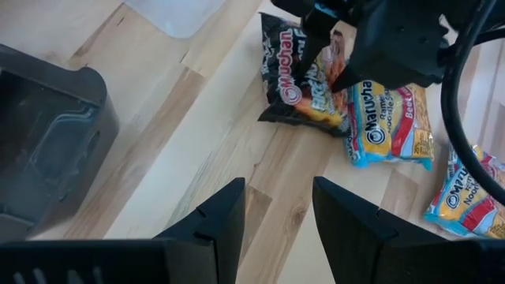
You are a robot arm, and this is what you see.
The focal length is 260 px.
Q1. Along the line the hand is pointing, how far ahead of the fingertips does the black packet at [294, 85] lie in cm? Tell me briefly.
A1. Close to 19.0 cm.

Q2. Please estimate the fingertips' distance from the black bin at [47, 142]. Use cm. Tell me briefly.
A2. 25.1 cm away.

Q3. For the next grasp on the black packet at [294, 85], shift left or shift right? Tell me briefly.
A3. right

Q4. What is the vertical displacement of the black packet at [294, 85] from the gripper axis in the gripper frame in cm? Tell me briefly.
A4. Should be 2.0 cm up.

